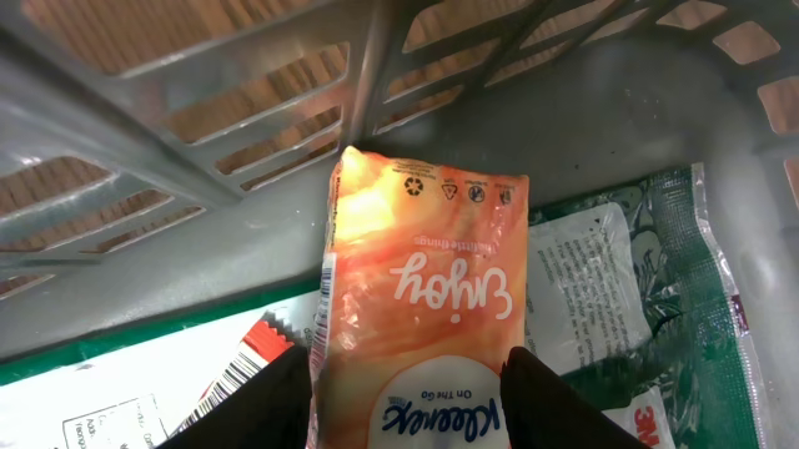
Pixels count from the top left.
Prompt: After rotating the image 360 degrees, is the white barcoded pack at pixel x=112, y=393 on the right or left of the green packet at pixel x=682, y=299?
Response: left

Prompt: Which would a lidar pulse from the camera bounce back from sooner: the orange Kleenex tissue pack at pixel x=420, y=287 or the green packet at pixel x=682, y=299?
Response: the orange Kleenex tissue pack

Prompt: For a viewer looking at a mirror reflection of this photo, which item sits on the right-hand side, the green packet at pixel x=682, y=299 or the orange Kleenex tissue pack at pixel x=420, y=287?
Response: the orange Kleenex tissue pack

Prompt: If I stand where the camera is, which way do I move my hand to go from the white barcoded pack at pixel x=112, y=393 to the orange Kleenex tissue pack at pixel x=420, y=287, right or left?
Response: right

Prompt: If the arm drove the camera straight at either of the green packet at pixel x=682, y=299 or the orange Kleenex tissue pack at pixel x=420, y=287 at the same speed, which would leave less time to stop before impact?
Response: the orange Kleenex tissue pack

